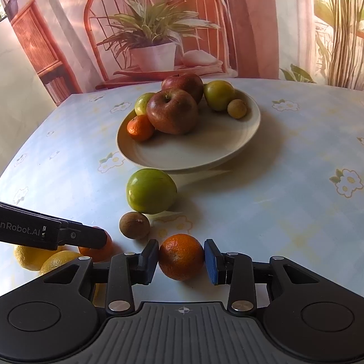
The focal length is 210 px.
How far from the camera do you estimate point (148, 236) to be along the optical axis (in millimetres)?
203

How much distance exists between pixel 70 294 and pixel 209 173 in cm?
19.9

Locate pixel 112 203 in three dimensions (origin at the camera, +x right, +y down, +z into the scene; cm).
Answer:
(-8.3, 2.6, 24.0)

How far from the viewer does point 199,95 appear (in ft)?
0.939

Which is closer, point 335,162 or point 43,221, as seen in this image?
point 43,221

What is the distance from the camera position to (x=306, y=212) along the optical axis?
0.583ft

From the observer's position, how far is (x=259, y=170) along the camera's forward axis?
0.732 ft

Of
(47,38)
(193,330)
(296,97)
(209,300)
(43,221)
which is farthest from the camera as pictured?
(47,38)

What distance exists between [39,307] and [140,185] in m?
0.150

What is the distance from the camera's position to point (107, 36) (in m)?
0.473

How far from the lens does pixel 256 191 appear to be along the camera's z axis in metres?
0.207

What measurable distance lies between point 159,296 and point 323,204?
0.182 meters

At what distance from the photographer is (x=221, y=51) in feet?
1.467

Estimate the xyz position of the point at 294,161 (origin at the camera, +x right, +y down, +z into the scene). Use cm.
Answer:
(13.1, -2.6, 21.9)

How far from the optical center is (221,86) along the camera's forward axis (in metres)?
0.273

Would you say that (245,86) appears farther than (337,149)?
Yes

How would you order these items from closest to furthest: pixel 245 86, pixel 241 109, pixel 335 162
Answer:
pixel 335 162, pixel 241 109, pixel 245 86

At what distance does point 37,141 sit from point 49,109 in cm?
63.5

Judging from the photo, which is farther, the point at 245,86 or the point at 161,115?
the point at 245,86

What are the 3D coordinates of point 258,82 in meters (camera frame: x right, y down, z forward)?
(0.151, -0.198, 0.360)

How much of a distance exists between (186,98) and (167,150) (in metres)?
0.073

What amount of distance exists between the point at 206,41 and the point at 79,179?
432mm

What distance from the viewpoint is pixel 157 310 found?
0.176ft
